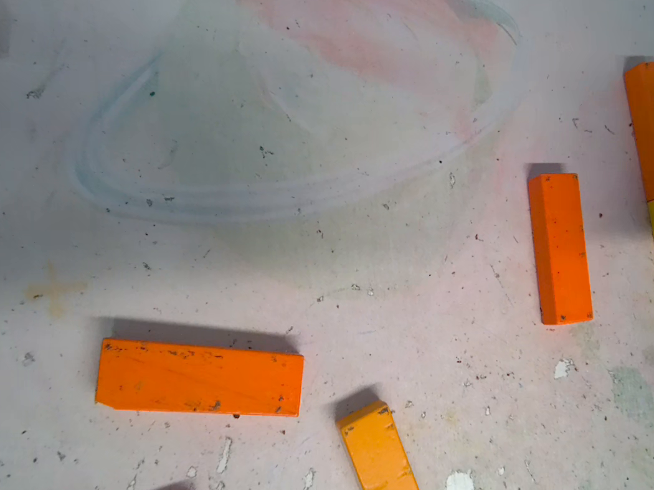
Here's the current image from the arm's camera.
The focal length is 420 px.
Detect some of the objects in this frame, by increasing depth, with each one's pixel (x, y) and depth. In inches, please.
- orange wooden block: [133, 375]; 7.3 in
- colored chalk stick: [563, 277]; 10.2 in

